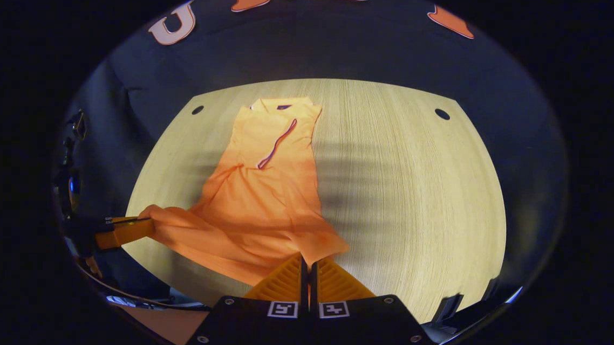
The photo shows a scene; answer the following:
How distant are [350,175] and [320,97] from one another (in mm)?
297

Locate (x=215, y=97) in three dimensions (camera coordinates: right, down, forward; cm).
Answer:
(-36.1, -34.5, 56.1)

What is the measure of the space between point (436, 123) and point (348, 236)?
42.0 cm

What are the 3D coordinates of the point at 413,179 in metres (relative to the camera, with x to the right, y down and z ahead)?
(0.206, 0.011, 0.291)

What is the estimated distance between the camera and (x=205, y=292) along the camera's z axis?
0.209 meters

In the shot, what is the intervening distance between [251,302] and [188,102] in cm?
91.6

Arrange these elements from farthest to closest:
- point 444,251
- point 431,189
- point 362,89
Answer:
point 362,89, point 431,189, point 444,251

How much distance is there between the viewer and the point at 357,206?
0.279m

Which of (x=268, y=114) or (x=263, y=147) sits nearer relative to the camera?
(x=263, y=147)

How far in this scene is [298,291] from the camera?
8.1 centimetres

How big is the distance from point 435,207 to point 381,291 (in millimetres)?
196

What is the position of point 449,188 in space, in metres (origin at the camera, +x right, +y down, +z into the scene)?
(0.296, 0.030, 0.268)

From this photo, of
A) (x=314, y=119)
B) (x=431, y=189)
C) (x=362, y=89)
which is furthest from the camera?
(x=362, y=89)

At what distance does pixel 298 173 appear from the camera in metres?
0.324

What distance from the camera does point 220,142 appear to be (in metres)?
0.406

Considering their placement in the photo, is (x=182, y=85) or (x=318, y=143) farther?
(x=182, y=85)

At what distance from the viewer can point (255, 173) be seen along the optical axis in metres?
0.329

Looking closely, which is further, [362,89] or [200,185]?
[362,89]

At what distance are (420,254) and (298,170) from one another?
28.3cm

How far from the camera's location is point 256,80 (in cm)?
55.2

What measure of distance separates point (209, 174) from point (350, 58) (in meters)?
0.540

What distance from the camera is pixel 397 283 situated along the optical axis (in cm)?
19.4

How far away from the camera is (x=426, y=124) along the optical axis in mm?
367
